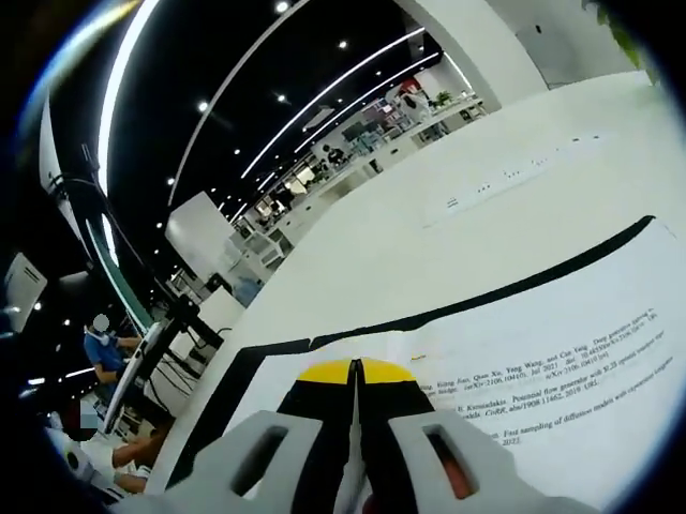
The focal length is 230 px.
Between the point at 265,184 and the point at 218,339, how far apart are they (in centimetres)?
542.6

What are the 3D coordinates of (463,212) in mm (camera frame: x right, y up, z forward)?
(117, 52, 213)

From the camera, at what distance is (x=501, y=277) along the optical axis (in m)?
0.121

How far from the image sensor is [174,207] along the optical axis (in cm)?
360.7

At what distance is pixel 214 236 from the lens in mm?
3805

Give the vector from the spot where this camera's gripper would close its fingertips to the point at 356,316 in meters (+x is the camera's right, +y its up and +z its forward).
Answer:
(0.000, 0.014, 0.073)

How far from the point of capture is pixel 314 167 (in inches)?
201.04

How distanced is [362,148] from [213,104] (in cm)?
376.8

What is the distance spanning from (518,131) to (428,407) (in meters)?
0.464

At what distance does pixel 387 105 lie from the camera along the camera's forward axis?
389.2 cm

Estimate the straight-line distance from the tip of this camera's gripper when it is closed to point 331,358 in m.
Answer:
0.045

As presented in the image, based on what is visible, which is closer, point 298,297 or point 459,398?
point 459,398

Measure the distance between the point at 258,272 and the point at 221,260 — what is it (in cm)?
111.8

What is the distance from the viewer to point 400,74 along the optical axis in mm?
4705

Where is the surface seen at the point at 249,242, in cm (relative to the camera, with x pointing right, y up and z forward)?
(-148.5, 29.0, 304.3)

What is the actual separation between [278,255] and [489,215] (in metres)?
2.992

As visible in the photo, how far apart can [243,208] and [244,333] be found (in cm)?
544.4

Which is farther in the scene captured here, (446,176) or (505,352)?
(446,176)

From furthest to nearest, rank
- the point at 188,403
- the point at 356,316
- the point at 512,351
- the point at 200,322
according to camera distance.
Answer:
1. the point at 200,322
2. the point at 188,403
3. the point at 356,316
4. the point at 512,351

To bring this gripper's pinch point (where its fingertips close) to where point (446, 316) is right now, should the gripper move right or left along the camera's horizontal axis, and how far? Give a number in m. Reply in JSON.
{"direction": "right", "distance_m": 0.050}

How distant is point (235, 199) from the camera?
4891mm

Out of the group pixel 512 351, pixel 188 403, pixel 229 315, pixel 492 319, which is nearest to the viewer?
pixel 512 351

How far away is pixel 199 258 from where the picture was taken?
143.05 inches

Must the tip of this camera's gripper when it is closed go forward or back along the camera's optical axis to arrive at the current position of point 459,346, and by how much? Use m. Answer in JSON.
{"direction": "back", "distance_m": 0.026}

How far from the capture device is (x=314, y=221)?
97.79 inches

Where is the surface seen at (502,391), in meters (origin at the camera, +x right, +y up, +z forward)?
(0.061, -0.052, 0.066)

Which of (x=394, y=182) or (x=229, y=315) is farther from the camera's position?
(x=229, y=315)
